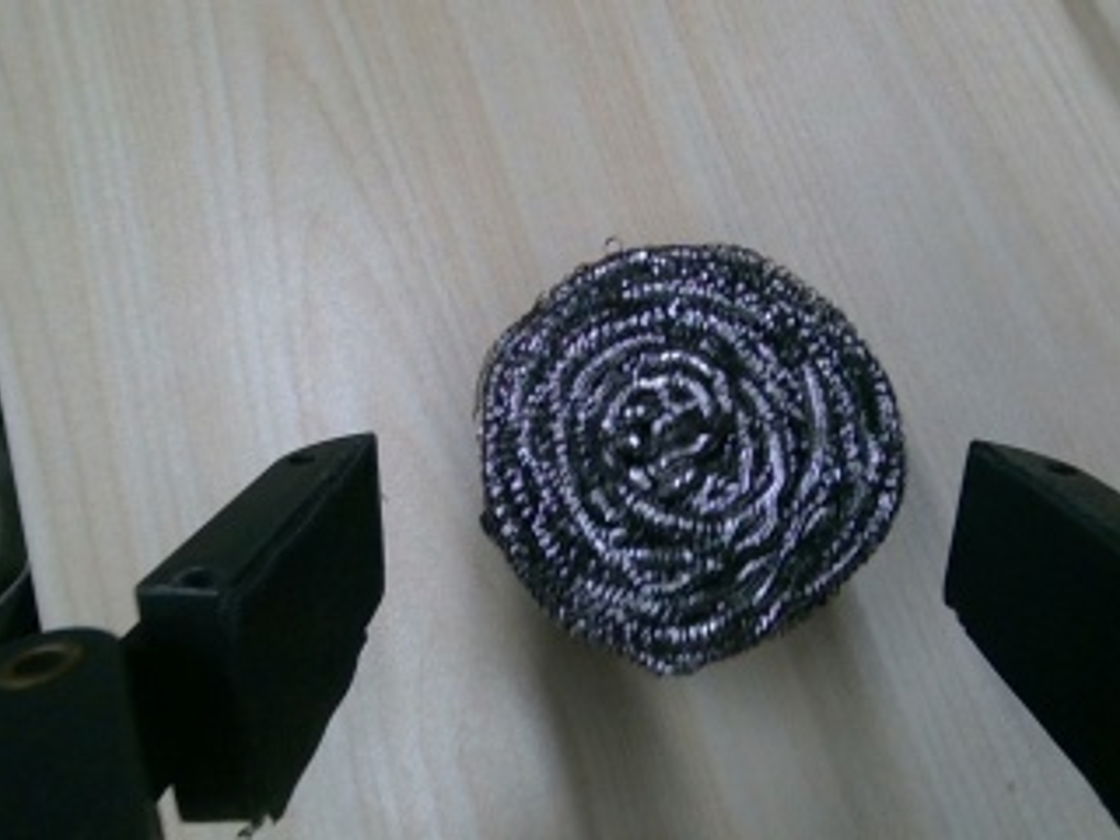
Edge to edge, the round steel-wool scourer spans 5 cm.
